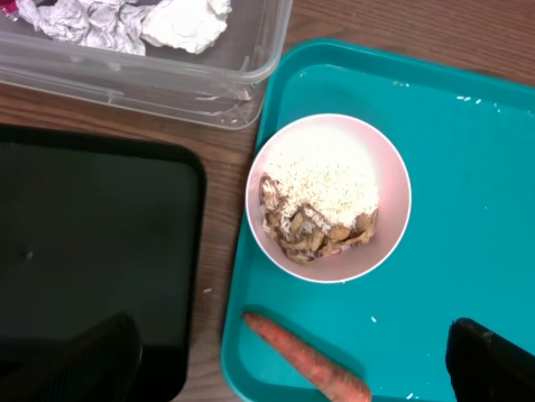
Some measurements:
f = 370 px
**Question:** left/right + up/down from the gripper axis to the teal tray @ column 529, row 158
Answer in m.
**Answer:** 0.214 metres to the right and 0.037 metres down

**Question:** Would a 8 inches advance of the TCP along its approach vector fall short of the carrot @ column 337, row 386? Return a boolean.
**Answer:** False

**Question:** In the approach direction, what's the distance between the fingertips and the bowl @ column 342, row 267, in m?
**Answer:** 0.153 metres

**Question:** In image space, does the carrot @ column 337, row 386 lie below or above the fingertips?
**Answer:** Below

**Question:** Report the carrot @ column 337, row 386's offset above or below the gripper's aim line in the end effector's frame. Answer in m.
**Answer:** 0.183 metres down

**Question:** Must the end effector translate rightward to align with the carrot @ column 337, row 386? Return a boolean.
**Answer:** True

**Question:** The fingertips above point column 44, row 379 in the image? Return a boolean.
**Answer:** True

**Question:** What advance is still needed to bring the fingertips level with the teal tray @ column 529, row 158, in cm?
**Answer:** 24.5 centimetres

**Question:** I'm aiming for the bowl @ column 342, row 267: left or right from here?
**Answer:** Right

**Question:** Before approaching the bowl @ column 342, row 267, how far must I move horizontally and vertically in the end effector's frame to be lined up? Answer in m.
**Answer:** 0.036 metres to the right and 0.091 metres down

